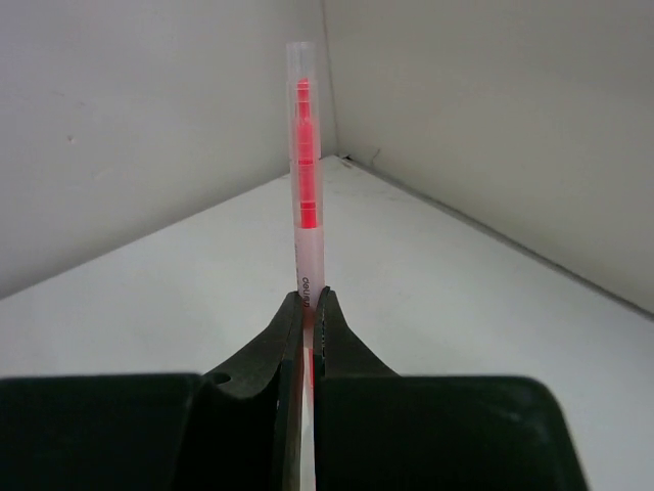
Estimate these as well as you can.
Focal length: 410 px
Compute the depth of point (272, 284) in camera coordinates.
Approx. 54.2 centimetres

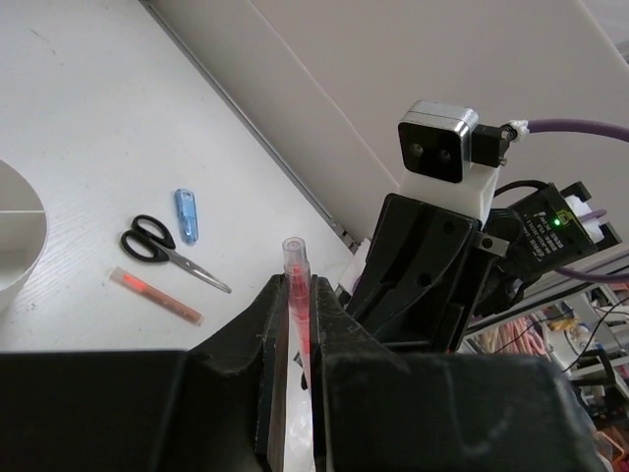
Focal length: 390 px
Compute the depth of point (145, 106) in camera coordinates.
Approx. 60.0 centimetres

